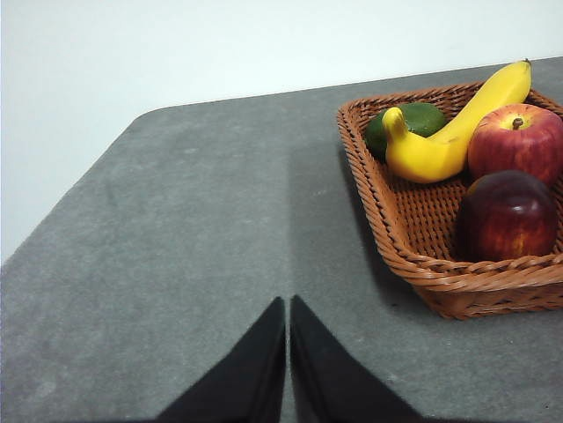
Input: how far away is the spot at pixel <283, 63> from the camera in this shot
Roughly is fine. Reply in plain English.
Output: The spot at pixel <283, 63> sits about 27 inches away.
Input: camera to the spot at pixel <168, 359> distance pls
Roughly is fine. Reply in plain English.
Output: Estimated at 10 inches.
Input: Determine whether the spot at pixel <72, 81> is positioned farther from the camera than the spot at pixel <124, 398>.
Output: Yes
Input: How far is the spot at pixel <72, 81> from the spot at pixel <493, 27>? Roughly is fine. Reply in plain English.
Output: Looks like 28 inches.
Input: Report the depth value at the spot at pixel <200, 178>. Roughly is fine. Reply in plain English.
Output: Maybe 18 inches.
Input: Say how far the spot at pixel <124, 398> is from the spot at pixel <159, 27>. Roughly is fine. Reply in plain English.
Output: Around 23 inches, point to point.
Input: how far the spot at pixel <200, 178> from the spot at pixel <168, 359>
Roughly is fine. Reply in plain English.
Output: Roughly 10 inches in a straight line.
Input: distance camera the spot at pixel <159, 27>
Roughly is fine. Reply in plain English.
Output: Estimated at 26 inches.
